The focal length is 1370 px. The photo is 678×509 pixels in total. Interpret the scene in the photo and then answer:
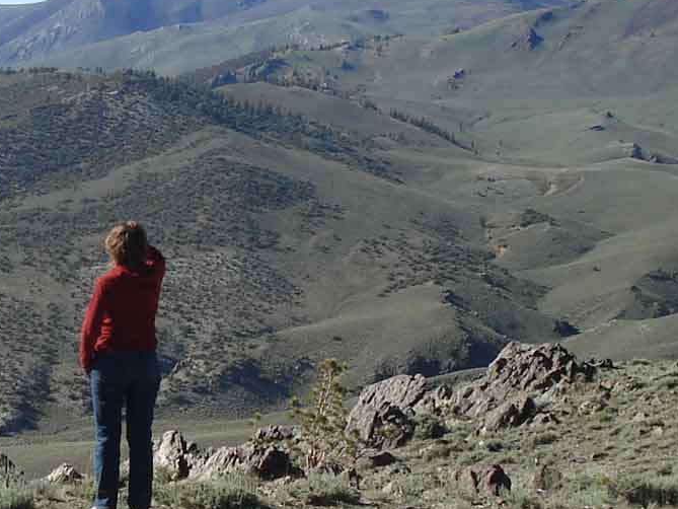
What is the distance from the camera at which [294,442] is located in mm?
22538

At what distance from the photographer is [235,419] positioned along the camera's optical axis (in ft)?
217

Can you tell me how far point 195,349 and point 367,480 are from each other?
61995 mm

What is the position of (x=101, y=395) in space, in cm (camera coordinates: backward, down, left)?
(-1004, 105, 175)

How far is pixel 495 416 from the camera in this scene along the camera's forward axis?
807 inches

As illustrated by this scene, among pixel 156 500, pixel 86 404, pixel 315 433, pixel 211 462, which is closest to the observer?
pixel 156 500

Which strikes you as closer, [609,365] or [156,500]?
[156,500]

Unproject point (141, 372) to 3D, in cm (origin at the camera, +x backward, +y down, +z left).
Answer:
(-1005, 88, 145)

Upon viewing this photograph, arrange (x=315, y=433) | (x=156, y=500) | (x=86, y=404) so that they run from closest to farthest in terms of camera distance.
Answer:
1. (x=156, y=500)
2. (x=315, y=433)
3. (x=86, y=404)

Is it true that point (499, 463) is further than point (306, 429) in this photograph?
No

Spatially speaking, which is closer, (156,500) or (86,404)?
(156,500)

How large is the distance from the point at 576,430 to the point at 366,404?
22.9 ft

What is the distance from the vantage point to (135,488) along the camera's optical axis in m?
10.5

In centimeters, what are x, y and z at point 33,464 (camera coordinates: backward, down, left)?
(-4317, 679, 972)

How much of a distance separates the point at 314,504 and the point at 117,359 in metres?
3.10

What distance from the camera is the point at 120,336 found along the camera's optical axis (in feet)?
32.6

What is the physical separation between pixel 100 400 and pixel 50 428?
56262 mm

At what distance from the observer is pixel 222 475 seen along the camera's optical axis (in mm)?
13454

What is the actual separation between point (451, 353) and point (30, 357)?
73.6ft

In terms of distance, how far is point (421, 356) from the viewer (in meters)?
74.3

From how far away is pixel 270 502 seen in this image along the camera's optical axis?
39.3ft

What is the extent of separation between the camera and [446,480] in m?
14.3

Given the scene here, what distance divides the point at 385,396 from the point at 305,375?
1901 inches
